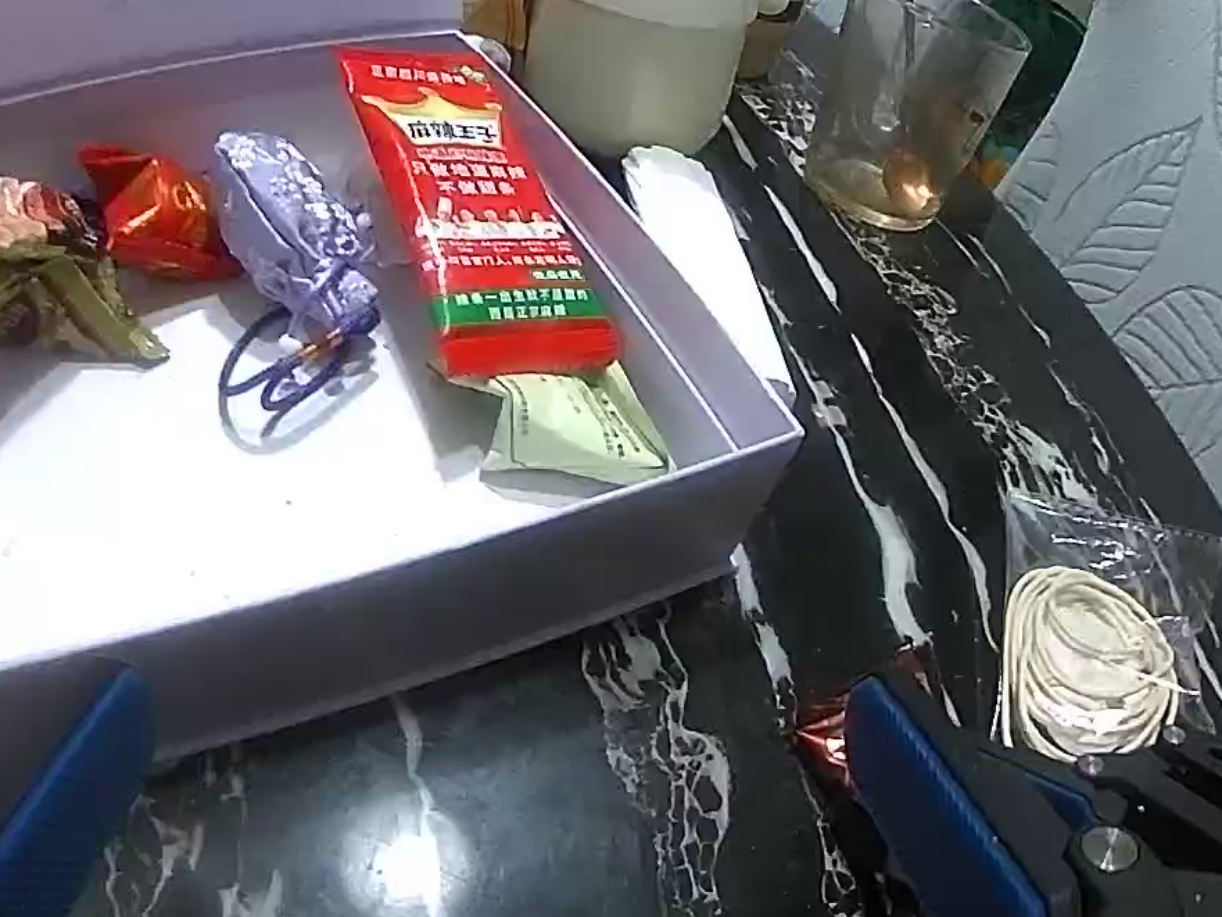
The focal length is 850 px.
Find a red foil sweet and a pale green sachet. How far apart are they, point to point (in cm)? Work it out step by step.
Red foil sweet: at (157, 212), depth ≈ 25.1 cm
Pale green sachet: at (577, 434), depth ≈ 22.8 cm
Offset in the image plane ≈ 14.7 cm
Depth offset = 25.1 - 22.8 = 2.3 cm
Straight-line distance = √(offset in the image plane² + depth offset²) = √(14.7² + 2.3²) = 14.9 cm
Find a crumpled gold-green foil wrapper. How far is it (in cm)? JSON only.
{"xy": [10, 280], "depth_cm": 21.1}
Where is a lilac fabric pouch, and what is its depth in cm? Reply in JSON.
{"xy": [296, 239], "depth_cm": 24.1}
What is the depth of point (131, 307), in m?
0.266
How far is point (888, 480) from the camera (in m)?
0.262
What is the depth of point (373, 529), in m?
0.225
